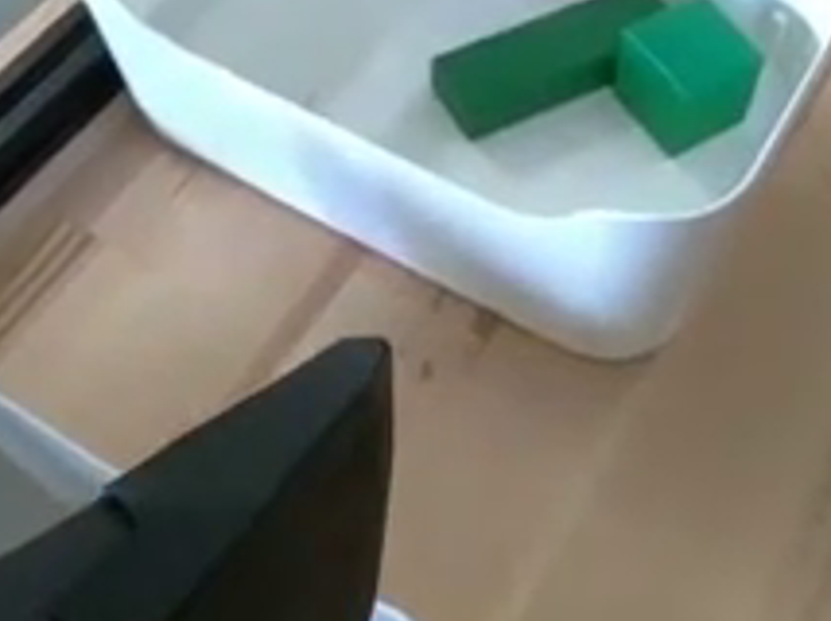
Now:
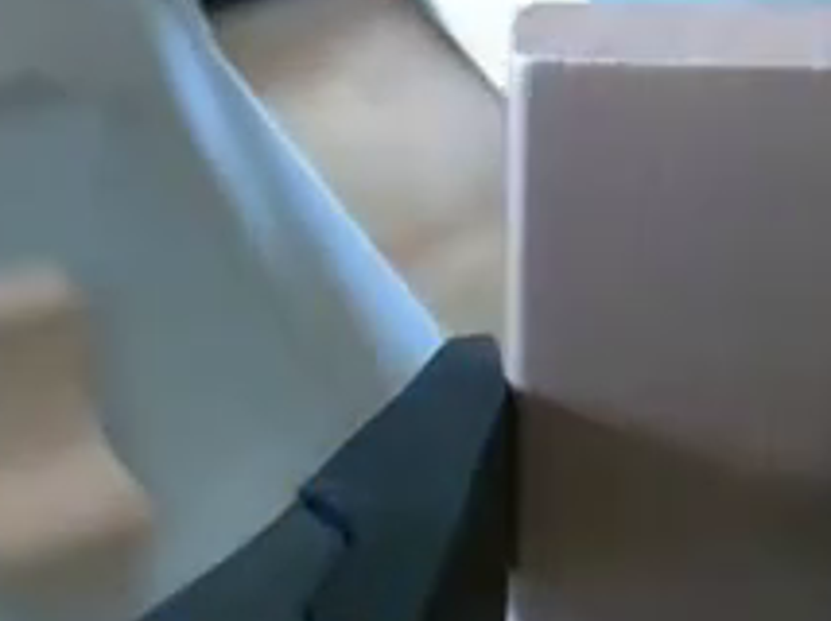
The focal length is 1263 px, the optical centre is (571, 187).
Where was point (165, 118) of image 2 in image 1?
out of view
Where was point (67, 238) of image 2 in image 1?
out of view
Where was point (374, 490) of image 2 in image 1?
on the gripper
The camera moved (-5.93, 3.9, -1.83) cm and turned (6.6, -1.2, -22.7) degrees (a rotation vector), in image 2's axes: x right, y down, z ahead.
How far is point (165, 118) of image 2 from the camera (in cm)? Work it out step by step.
Match in image 1: out of view, so can't triangulate
Depth by eye ≈ 31.1 cm
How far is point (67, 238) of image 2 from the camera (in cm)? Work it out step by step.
Match in image 1: out of view, so can't triangulate
Depth by eye ≈ 30.2 cm
